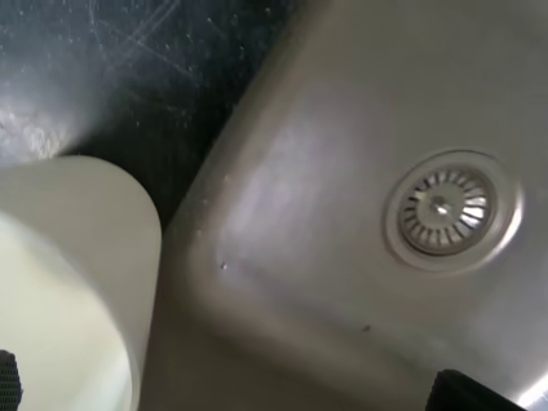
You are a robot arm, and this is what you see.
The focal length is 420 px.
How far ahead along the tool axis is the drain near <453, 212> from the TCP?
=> 0.261 m forward.
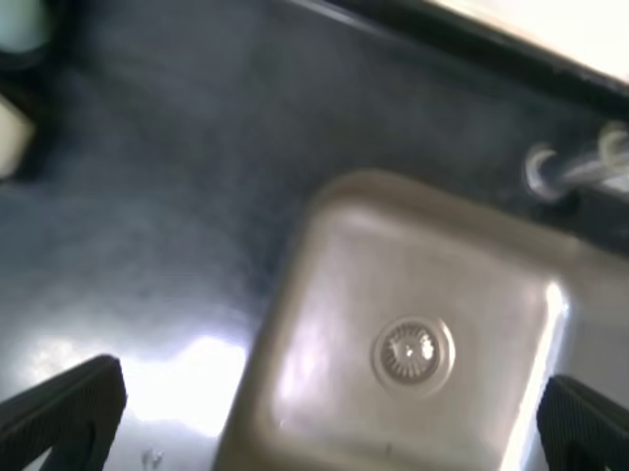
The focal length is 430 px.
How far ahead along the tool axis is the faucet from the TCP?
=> 0.262 m forward.
